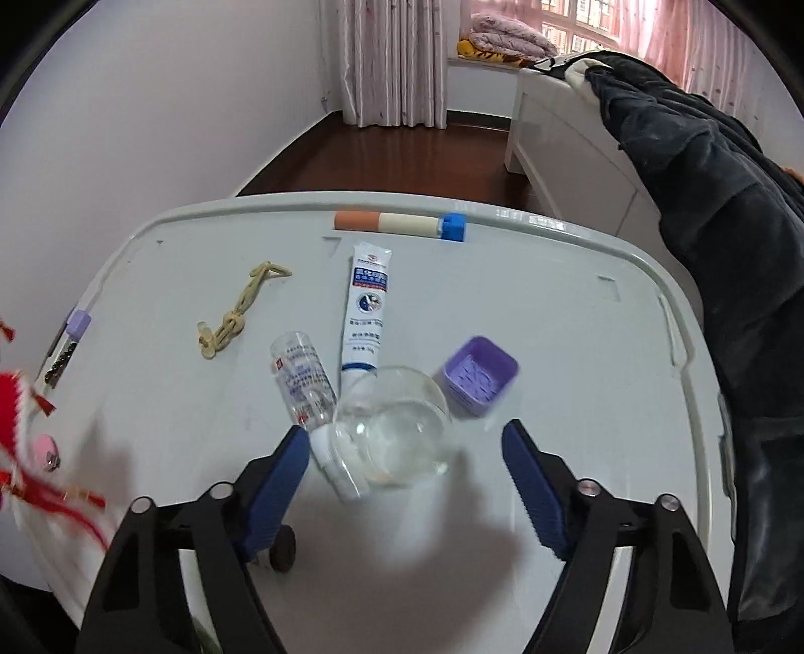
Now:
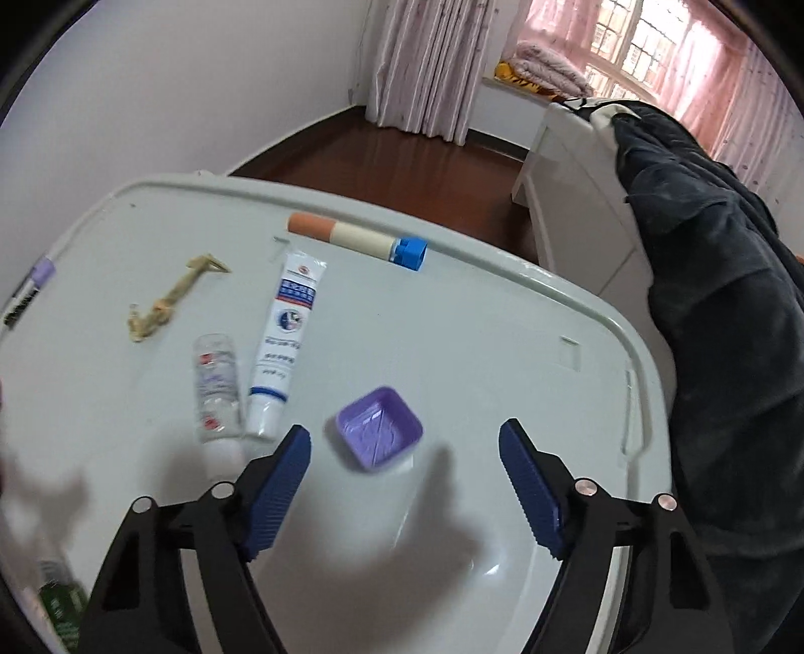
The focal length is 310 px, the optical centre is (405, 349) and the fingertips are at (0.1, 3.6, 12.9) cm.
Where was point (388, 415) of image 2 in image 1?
[479, 365]
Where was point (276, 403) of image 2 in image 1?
[369, 375]
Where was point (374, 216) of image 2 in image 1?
[409, 202]
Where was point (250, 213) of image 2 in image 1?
[289, 221]
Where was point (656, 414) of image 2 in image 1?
[691, 328]
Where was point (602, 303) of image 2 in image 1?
[623, 242]
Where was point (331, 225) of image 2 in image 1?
[376, 216]
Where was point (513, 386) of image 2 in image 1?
[571, 323]
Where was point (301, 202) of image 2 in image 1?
[337, 203]
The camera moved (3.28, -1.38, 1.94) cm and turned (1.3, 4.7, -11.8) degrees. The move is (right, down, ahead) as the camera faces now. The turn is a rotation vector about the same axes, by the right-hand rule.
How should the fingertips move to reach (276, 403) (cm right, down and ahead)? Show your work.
Same point in image 1: (369, 375)
Lens distortion: too large to triangulate
Depth ≈ 14.1 cm
Right of the camera ≈ -6.3 cm
Down from the camera ≈ 2.7 cm
Offset = (right, down, depth) - fingertips = (-6.3, 2.7, 14.1) - (0.1, 3.6, 12.9) = (-6.4, -0.9, 1.2) cm
If I closed now, would that point be between the fingertips? no
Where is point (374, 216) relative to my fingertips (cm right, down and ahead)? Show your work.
Same point in image 1: (409, 202)
Lens distortion: too large to triangulate
Depth ≈ 22.9 cm
Right of the camera ≈ -2.5 cm
Down from the camera ≈ -10.5 cm
Offset = (right, down, depth) - fingertips = (-2.5, -10.5, 22.9) - (0.1, 3.6, 12.9) = (-2.6, -14.1, 10.0) cm
If I closed now, would that point be between the fingertips? no
